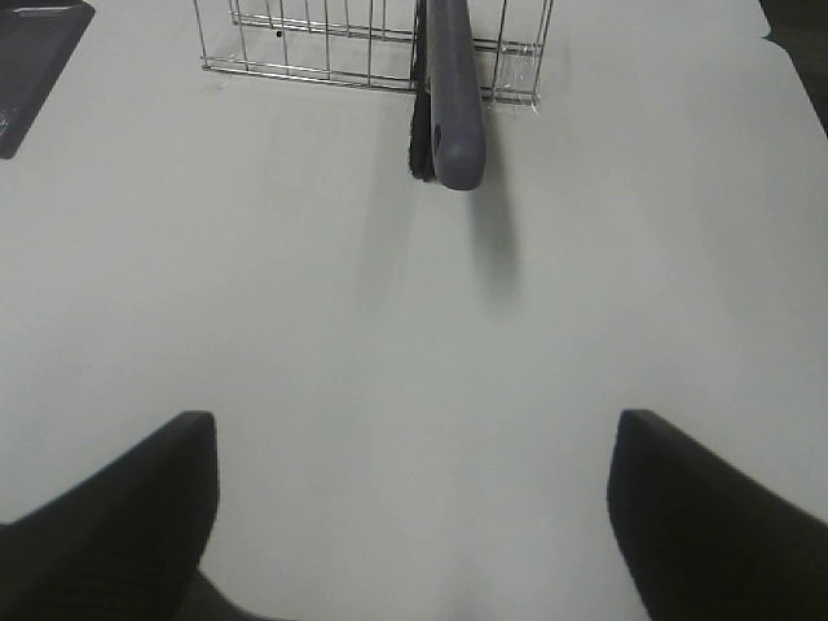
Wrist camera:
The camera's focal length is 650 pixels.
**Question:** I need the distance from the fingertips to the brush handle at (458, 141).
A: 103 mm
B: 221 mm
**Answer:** B

